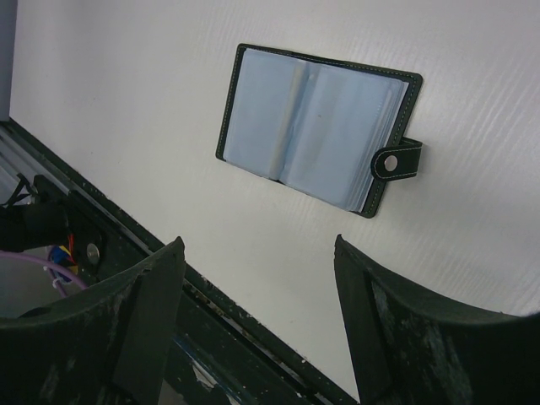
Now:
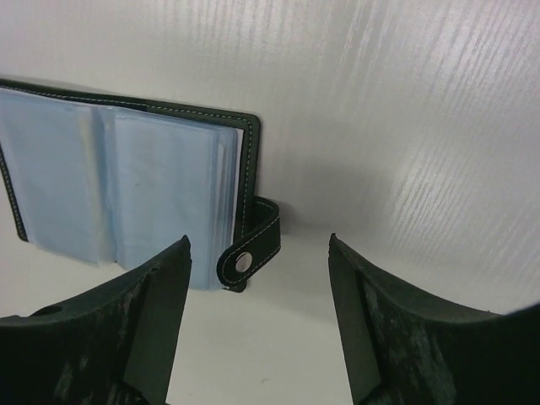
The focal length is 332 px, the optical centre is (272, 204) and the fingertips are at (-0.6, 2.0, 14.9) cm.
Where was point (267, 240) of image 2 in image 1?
[409, 159]
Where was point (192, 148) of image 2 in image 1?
[368, 91]
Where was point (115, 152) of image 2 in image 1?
[312, 91]
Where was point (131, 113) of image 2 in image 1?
[331, 67]
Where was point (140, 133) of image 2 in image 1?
[335, 78]
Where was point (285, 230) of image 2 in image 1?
[422, 165]
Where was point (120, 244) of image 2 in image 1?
[288, 164]
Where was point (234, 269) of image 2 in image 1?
[383, 164]
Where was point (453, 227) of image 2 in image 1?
out of view
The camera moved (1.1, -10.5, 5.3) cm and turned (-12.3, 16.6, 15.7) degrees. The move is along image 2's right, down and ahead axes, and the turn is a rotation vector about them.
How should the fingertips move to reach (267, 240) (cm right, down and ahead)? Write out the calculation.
Match in image 1: (409, 159)
Lens distortion: small
Without the rotation = (409, 159) rotated by (12.3, -16.6, -15.7) degrees = (285, 66)
Parallax in y = 66 - 240 = -174 px
Pixels from centre = 66 - 204 = -138 px
Depth = (focal length * move down - pixels from centre * move ahead) / parallax = (332 * (-10.5) - (-138) * 5.3) / (-174) = (-3486 - (-731.4)) / (-174) = -2754.6 / (-174) = 15.8 cm
Right of the camera = (x - centre x) * depth / focal length = (267 - 272) * 15.8 / 332 = -0.2 cm
Down from the camera = (y - centre y) * depth / focal length = (240 - 204) * 15.8 / 332 = 1.7 cm
Offset = (right, down, depth) - fingertips = (-0.2, 1.7, 15.8) - (-0.6, 2.0, 14.9) = (0.4, -0.3, 0.9) cm
Would the fingertips close on that exact spot? maybe
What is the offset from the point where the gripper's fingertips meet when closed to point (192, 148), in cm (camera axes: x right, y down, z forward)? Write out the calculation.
Match in image 1: (368, 91)
Lens distortion: small
Without the rotation = (368, 91) rotated by (12.3, -16.6, -15.7) degrees = (228, -2)
Parallax in y = -2 - 148 = -150 px
Pixels from centre = -2 - 204 = -206 px
Depth = (focal length * move down - pixels from centre * move ahead) / parallax = (332 * (-10.5) - (-206) * 5.3) / (-150) = (-3486 - (-1091.8)) / (-150) = -2394.2 / (-150) = 16.0 cm
Right of the camera = (x - centre x) * depth / focal length = (192 - 272) * 16.0 / 332 = -3.9 cm
Down from the camera = (y - centre y) * depth / focal length = (148 - 204) * 16.0 / 332 = -2.7 cm
Offset = (right, down, depth) - fingertips = (-3.9, -2.7, 16.0) - (-0.6, 2.0, 14.9) = (-3.3, -4.7, 1.1) cm
Would the fingertips close on that exact spot? no
